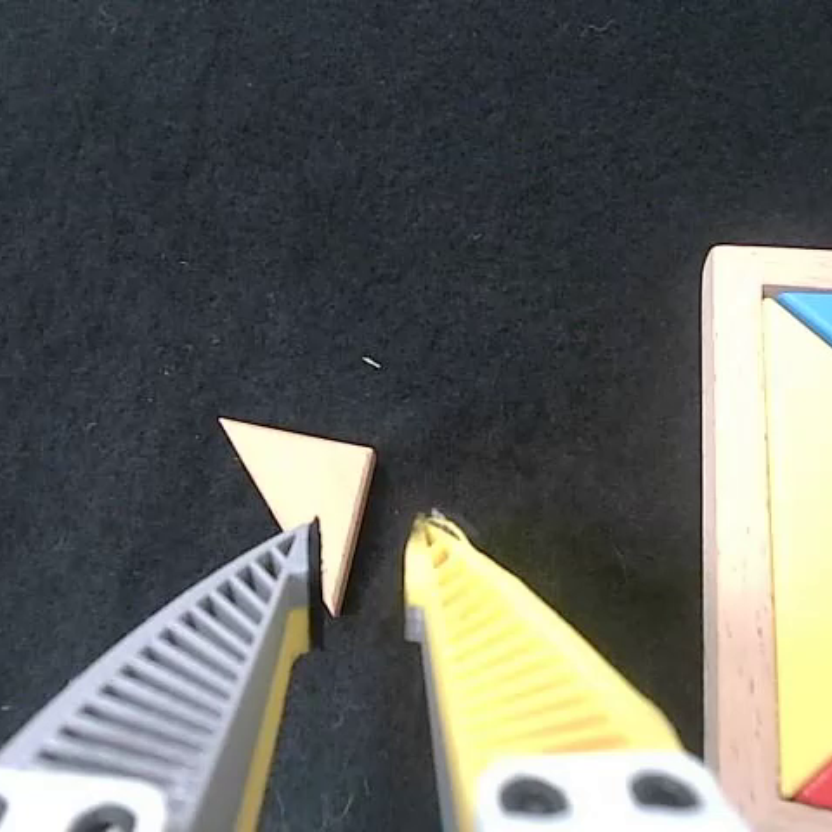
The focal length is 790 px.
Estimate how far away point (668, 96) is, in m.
0.19
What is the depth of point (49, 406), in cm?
18.6
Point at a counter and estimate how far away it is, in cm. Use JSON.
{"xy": [84, 208], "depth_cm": 20.6}
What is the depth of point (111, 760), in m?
0.08
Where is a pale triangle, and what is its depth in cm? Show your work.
Position in the image: (311, 489)
Edge pixels: (277, 517), (374, 460)
Apparent size = sqrt((374 - 277)^2 + (517 - 460)^2) = 113 px
True size: about 2.3 cm
Distance from the camera = focal length * true size / apparent size = 790 * 2.3 / 113 = 16.1 cm
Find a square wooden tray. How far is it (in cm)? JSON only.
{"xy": [730, 519], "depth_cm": 15.1}
